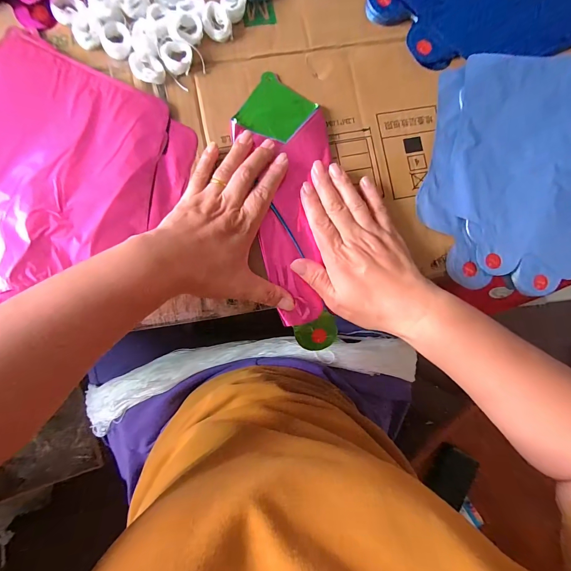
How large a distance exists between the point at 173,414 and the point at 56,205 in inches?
11.41

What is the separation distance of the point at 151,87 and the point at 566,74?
17.16 inches

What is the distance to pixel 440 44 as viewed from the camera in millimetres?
316

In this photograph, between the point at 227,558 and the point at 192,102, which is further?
the point at 192,102

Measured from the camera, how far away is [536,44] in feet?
1.087

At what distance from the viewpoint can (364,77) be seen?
0.314 meters

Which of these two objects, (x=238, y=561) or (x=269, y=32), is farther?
(x=269, y=32)

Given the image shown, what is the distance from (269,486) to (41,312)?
17.1 cm

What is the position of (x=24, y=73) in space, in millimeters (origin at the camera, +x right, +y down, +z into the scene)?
(-245, -199, 279)

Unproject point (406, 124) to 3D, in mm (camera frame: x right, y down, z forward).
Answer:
(124, -165, 314)

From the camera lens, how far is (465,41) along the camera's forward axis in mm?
321

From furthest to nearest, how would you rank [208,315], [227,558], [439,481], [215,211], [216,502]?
[439,481], [208,315], [215,211], [216,502], [227,558]

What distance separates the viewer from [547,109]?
327mm

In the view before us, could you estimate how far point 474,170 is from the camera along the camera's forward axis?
0.313m

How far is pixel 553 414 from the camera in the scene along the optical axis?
22.7 centimetres

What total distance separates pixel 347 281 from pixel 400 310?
0.161ft

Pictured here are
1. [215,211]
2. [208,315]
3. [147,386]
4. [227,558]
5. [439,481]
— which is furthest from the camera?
[439,481]

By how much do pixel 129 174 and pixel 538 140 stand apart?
0.412 metres

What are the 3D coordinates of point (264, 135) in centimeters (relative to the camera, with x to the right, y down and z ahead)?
(-2.1, -14.7, 29.7)

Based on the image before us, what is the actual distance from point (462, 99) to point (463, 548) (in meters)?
0.372

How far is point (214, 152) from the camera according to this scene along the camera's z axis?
28.5 centimetres

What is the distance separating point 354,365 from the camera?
459mm

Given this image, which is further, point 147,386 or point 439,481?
point 439,481
